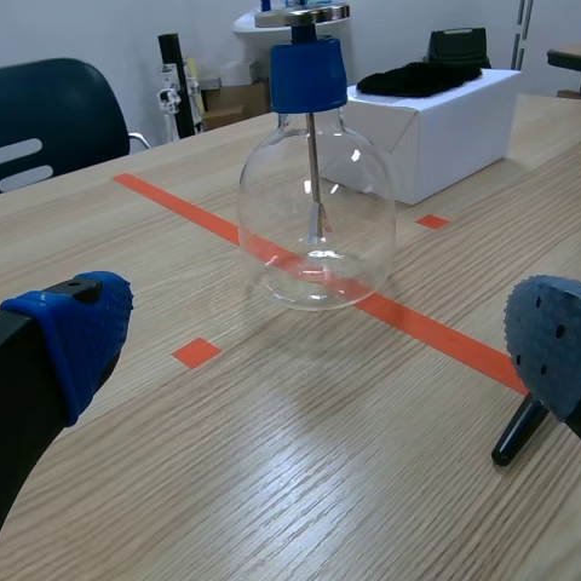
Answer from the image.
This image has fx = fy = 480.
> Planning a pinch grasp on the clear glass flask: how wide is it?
approximately 3.4 inches
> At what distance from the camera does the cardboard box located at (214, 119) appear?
approximately 95.1 inches
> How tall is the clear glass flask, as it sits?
approximately 4.2 inches
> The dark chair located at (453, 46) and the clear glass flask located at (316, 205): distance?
approximately 98.6 inches
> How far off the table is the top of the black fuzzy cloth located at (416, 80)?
approximately 3.5 inches
